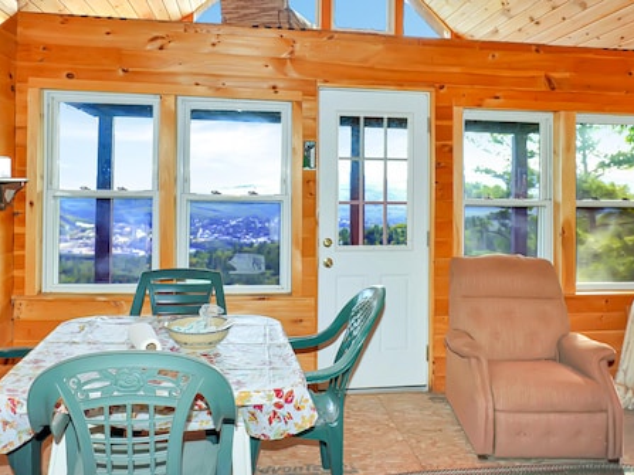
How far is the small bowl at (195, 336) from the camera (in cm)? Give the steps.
Endpoints: (166, 326), (232, 325)
Physical size ≈ 24.3 cm
Apparent size = √((232 - 166)² + (326 - 325)²) = 66 px
Focal length ≈ 630 px
Depth = focal length × physical size / apparent size = 630 × 24.3 / 66 = 232.0 cm
